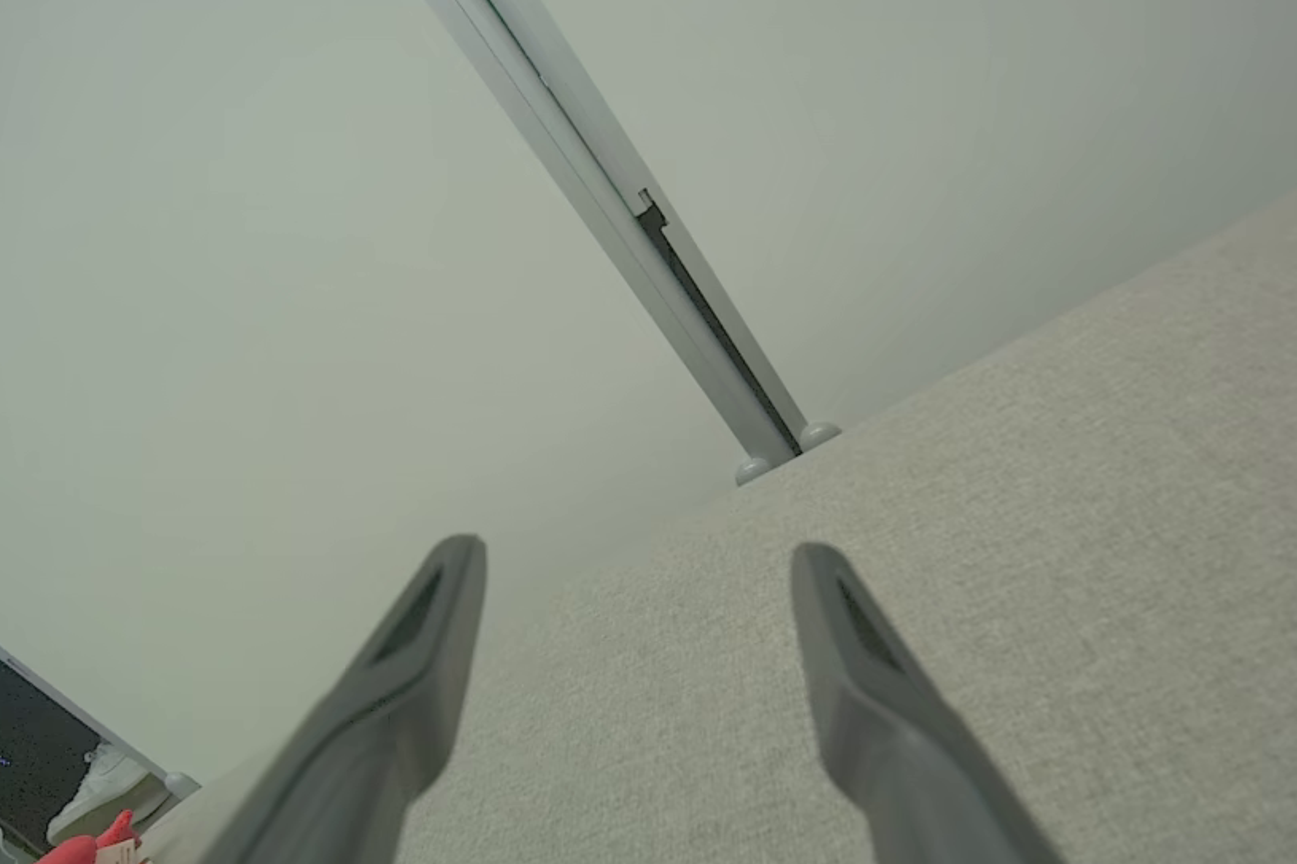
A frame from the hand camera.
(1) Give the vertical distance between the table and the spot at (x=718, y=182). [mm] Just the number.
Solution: 96
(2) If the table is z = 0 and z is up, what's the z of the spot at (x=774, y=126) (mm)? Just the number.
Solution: 107
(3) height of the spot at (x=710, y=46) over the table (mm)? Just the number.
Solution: 176
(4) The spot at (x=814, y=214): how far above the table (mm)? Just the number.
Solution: 36
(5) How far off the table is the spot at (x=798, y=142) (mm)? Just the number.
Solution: 88
